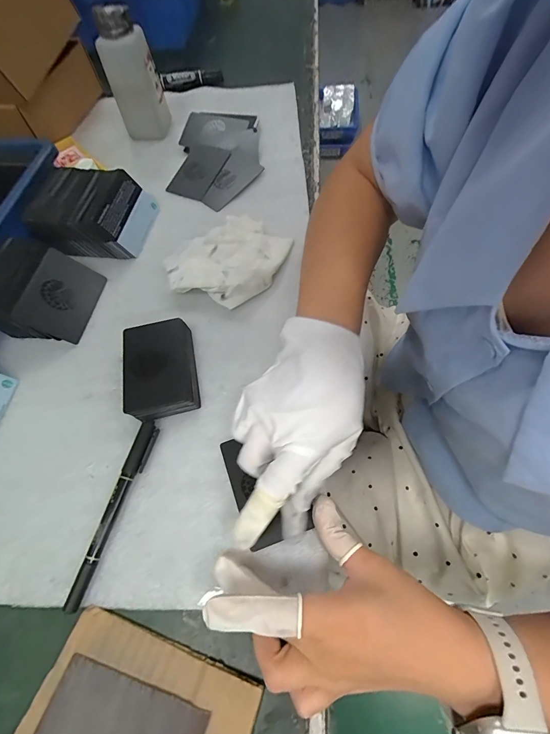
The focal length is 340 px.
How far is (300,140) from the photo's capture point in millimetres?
462

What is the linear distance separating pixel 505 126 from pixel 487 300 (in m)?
0.097

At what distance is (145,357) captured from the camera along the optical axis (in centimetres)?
30.4

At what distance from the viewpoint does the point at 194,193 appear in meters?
0.429

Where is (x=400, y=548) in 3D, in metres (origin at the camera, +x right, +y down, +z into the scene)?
(0.136, 0.197, 0.355)

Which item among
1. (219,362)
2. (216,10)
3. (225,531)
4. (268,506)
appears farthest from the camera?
(216,10)

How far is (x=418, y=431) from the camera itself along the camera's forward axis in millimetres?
357

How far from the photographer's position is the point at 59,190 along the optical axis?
37.1 cm

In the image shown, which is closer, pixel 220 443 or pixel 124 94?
pixel 220 443

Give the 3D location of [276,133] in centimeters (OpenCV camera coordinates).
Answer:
(0.3, -31.2, 47.2)

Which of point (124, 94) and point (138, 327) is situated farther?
point (124, 94)

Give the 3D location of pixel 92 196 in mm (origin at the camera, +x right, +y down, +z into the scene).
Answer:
(-191, -176, 364)

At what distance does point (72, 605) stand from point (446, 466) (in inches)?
12.74

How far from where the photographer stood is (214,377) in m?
0.307

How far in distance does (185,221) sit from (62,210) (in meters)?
0.126

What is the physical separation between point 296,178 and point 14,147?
0.318m

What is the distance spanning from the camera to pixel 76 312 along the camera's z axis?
343 millimetres

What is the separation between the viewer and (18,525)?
25.6 cm

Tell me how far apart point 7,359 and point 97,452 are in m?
0.145

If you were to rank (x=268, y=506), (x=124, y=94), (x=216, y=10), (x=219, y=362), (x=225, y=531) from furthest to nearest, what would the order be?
(x=216, y=10), (x=124, y=94), (x=219, y=362), (x=225, y=531), (x=268, y=506)

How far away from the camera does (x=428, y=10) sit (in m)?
2.005

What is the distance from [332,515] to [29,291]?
333mm

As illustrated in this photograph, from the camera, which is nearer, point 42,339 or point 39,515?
point 39,515
